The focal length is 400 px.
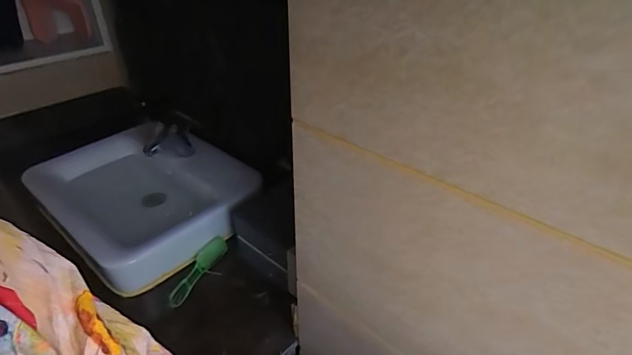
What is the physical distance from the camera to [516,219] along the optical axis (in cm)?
36.1

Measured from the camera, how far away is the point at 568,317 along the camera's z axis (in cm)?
37.0

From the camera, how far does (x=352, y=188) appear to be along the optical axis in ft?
1.61

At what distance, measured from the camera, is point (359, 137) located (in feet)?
1.48

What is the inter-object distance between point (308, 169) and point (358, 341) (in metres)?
0.31

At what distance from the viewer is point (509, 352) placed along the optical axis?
434 mm

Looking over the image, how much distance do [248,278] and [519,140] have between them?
0.72 meters

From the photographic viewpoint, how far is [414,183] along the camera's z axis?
419mm

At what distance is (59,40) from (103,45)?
0.23 meters

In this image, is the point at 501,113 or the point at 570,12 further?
the point at 501,113

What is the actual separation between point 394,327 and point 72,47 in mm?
1646

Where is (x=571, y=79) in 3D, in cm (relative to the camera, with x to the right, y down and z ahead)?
(18.2, -7.0, 28.6)

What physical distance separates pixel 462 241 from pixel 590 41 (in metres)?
0.22

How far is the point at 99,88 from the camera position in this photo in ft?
5.06

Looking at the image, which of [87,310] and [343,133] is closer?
[87,310]

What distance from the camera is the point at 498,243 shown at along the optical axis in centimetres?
38.5

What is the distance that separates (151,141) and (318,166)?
0.79 m

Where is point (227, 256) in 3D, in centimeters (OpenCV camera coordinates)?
(-21.4, 19.2, 97.5)

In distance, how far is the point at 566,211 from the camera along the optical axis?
32.9 centimetres

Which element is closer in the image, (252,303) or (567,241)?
(567,241)

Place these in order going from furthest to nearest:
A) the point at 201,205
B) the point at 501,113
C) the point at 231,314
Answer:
the point at 201,205
the point at 231,314
the point at 501,113

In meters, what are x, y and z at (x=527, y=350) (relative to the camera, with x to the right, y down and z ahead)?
(0.220, 0.180, 0.417)

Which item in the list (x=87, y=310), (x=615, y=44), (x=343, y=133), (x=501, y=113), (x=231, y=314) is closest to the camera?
(x=87, y=310)
